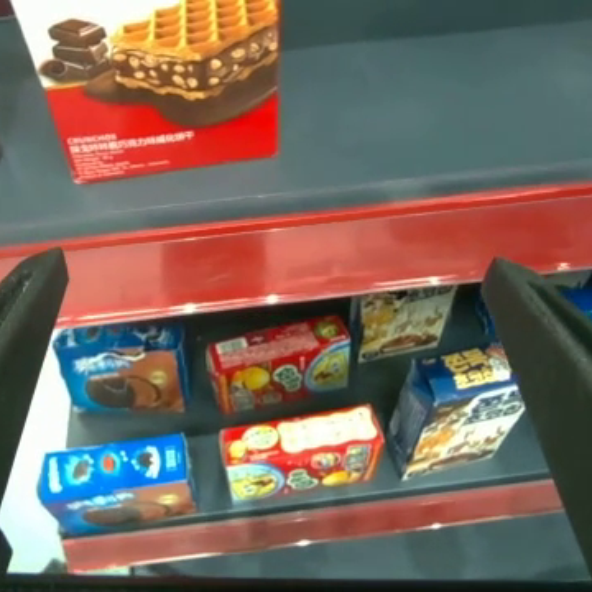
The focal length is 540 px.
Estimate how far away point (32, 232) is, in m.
0.22
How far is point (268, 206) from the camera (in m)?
0.22
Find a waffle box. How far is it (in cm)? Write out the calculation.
Location: (157, 68)
Opposite edges: (45, 91), (275, 91)
Span in pixels = 275 − 45 = 230 px
Physical span ≈ 8.9 cm
Distance = focal length × physical span / span in pixels = 540 × 8.9 / 230 = 20.9 cm
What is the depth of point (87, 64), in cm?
19.6
